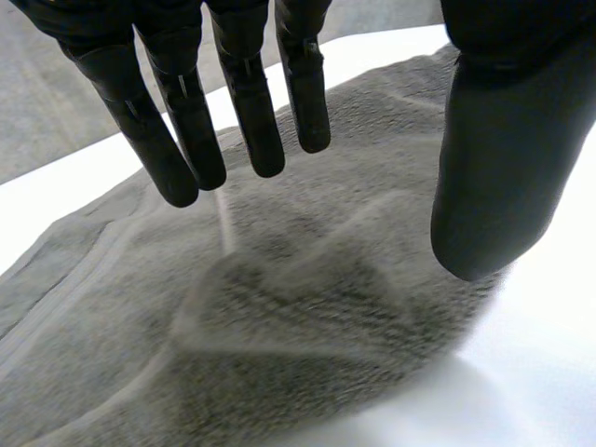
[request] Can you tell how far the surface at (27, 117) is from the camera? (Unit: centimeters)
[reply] roughly 55.1 cm
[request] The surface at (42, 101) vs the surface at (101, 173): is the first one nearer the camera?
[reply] no
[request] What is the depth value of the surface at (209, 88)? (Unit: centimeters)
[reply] roughly 72.2 cm
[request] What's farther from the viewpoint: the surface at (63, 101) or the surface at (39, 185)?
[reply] the surface at (63, 101)
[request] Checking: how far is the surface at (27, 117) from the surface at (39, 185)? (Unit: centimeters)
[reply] roughly 13.6 cm
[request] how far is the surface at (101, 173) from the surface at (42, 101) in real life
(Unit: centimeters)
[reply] roughly 21.4 cm
